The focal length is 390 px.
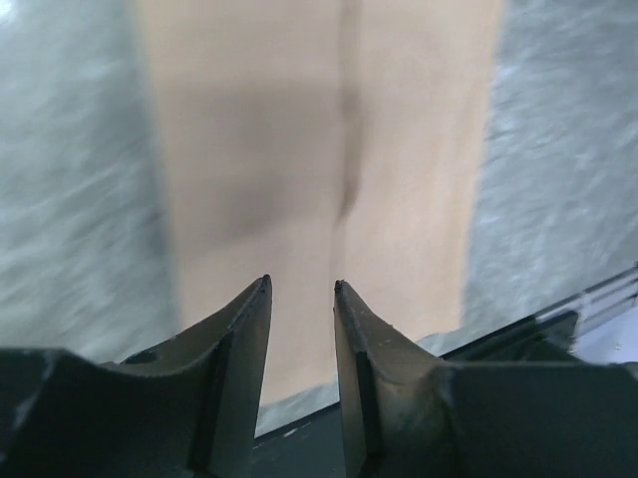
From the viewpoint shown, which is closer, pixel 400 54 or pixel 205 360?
pixel 205 360

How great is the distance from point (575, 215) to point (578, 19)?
0.194m

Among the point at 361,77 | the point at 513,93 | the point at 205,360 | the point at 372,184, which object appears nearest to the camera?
the point at 205,360

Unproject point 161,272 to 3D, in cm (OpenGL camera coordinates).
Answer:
(-8.1, -1.6, -20.3)

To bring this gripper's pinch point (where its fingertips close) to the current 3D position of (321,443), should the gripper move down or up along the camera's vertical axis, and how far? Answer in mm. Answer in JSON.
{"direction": "down", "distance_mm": 147}

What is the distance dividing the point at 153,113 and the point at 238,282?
10.2cm

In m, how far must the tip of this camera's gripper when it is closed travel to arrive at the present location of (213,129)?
0.096

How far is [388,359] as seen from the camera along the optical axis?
76 mm

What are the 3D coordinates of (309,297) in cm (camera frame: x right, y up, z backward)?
(-0.5, -3.7, -26.0)

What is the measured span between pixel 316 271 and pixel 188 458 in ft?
0.626

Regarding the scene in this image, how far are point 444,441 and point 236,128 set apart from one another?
0.188m

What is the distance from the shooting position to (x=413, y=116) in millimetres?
252

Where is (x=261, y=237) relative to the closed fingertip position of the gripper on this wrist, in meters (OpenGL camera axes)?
(-0.026, 0.020, -0.076)

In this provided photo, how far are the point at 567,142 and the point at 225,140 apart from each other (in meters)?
0.322

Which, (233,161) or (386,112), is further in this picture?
(386,112)

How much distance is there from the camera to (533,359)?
0.424 meters

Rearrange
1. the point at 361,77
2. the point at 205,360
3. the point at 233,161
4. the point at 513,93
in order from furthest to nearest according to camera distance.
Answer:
the point at 513,93
the point at 361,77
the point at 233,161
the point at 205,360

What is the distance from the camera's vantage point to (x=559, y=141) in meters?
0.349

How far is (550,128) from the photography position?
33.5 centimetres

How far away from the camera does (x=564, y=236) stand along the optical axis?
41.3cm

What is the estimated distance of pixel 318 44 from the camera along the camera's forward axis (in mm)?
204

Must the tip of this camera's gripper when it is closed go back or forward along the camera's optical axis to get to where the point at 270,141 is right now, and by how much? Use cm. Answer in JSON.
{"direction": "forward", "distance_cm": 6.0}

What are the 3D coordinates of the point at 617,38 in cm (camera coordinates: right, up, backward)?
(26.4, 17.9, -34.1)

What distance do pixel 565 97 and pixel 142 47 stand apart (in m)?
0.335

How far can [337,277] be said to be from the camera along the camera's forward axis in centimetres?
26.6

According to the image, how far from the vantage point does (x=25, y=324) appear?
17.8 cm
